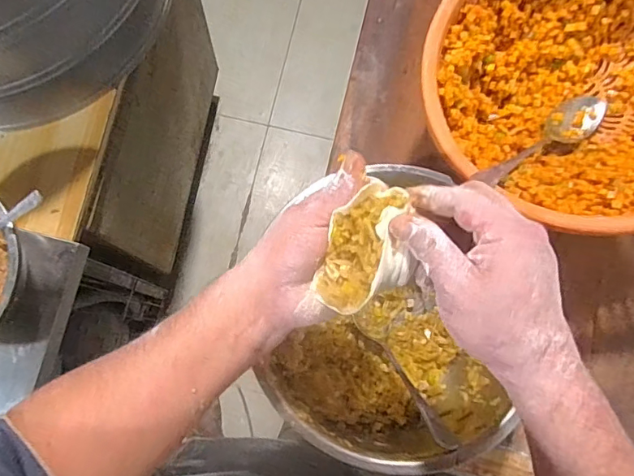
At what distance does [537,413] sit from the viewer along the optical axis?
302 mm

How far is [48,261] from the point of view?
62.7 centimetres

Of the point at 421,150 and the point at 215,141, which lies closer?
the point at 421,150

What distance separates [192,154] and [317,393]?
0.940 metres

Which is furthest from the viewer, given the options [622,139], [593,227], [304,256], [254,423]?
[254,423]

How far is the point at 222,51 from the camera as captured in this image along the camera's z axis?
1.570 metres

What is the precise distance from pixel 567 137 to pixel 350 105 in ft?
0.810

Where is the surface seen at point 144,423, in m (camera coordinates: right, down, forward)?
(-0.120, 0.129, 0.323)

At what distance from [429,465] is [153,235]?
82.3 cm

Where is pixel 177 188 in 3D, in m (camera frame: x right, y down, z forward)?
(-0.355, -0.126, 1.187)

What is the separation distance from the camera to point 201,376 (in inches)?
13.49

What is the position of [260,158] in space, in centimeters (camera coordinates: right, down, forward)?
(-18.1, -25.1, 151.4)

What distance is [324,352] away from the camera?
530mm

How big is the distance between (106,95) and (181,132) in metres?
0.418

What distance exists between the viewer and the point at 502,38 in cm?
55.5

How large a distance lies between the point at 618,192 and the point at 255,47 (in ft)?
4.416

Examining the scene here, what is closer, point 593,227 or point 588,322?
point 593,227

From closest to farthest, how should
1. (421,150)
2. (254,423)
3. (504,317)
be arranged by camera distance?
1. (504,317)
2. (421,150)
3. (254,423)

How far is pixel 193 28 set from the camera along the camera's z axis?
1.084m

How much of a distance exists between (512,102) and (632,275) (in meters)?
0.246

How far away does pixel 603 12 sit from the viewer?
1.780 ft

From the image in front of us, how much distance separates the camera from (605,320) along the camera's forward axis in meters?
0.594

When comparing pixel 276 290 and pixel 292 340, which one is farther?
pixel 292 340
